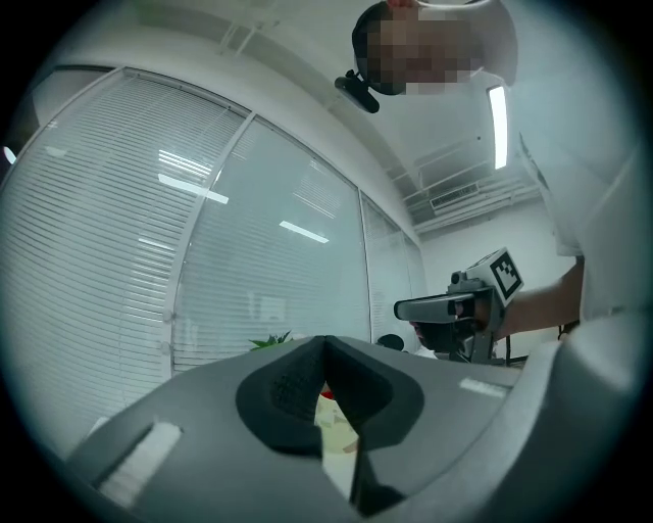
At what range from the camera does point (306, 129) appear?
1066mm

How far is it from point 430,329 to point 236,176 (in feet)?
2.773

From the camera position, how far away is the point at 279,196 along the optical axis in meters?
0.740

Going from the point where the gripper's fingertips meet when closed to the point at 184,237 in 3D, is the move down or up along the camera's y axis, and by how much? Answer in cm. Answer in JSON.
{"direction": "up", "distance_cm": 13.2}

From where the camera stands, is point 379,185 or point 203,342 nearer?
point 203,342

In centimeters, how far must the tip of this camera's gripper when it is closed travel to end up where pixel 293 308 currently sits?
59.0

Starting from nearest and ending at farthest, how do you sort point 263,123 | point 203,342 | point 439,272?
point 203,342 → point 263,123 → point 439,272

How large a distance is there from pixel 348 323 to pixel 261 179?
925 millimetres

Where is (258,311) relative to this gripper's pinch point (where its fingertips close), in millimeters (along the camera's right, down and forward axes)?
(-272, 141, 439)

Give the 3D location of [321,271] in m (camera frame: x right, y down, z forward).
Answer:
(-0.028, 0.057, 0.825)

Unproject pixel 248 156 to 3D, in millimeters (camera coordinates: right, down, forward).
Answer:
(-406, -537, 655)

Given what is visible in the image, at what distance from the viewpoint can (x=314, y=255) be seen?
81.5 centimetres

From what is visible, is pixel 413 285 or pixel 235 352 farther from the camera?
pixel 413 285

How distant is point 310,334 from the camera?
0.681m

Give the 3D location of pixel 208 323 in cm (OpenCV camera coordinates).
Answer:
(-39.0, 20.7, 41.4)

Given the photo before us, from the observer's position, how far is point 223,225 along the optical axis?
52.3 cm

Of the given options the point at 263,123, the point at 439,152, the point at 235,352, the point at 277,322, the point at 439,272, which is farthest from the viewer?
the point at 439,272

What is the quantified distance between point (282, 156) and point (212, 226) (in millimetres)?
623

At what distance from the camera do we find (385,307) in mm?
1220

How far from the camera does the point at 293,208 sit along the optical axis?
31.07 inches

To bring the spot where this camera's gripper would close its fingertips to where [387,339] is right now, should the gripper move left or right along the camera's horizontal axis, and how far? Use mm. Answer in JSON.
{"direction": "right", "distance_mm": 430}

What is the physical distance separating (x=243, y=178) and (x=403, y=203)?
293.1 centimetres

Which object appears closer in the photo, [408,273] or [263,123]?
[263,123]

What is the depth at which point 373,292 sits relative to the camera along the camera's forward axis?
114.3cm

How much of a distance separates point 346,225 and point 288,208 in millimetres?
481

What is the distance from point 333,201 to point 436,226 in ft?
8.597

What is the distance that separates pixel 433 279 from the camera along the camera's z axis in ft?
8.611
